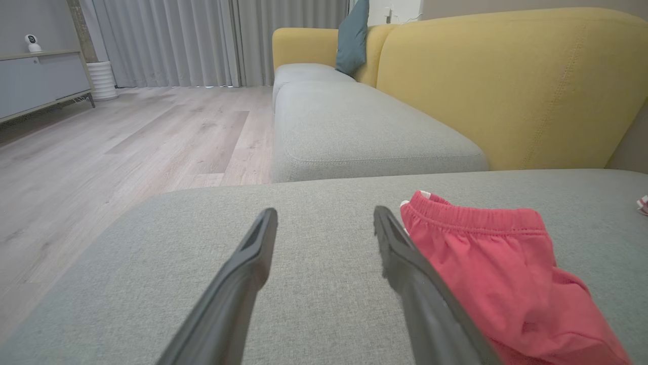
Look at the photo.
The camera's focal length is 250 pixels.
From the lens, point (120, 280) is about 23.6 centimeters away.
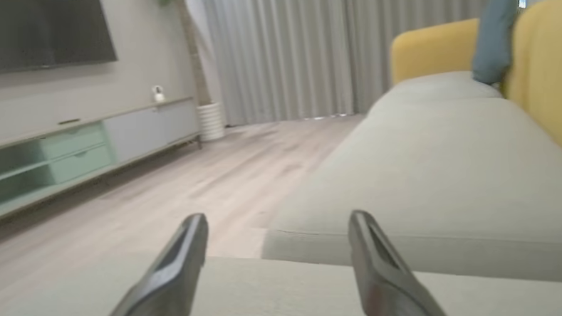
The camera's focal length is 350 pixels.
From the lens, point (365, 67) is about 361.1 centimeters away.
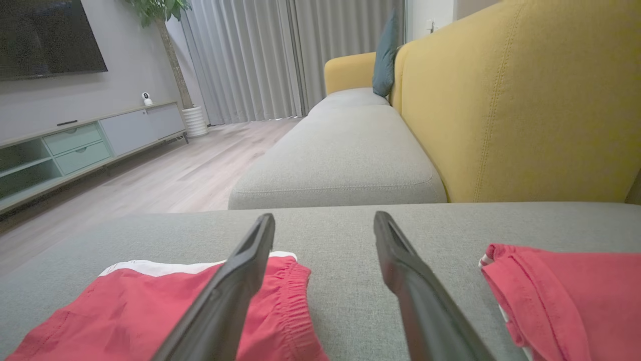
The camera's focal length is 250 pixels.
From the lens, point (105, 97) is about 231.6 centimeters away.
